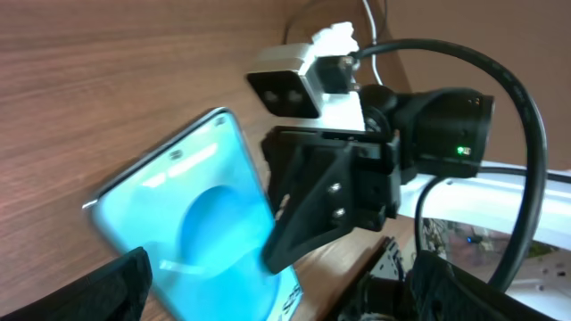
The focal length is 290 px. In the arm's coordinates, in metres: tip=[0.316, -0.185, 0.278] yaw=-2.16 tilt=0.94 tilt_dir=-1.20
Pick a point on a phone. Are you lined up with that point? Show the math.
Phone: at (181, 206)
Going straight down, the gripper lands at: (218, 256)
Gap right in the picture: about -0.023 m
Gap up in the picture: about 0.020 m
Picture right, in the arm's axes = (cos(yaw), sin(yaw)) = (cos(-2.16), sin(-2.16)) = (-0.556, -0.831)
Picture up, in the arm's axes = (-sin(yaw), cos(yaw)) = (0.831, -0.556)
Move = gap right * picture right + gap up * picture up = -0.023 * (-0.556, -0.831) + 0.020 * (0.831, -0.556) = (0.029, 0.008) m
New position = tip + move = (0.316, -0.185) + (0.029, 0.008) = (0.345, -0.177) m
Length of the move = sqrt(0.029^2 + 0.008^2) = 0.030 m
Lined up (within 0.02 m)? 0.030 >= 0.02, so no
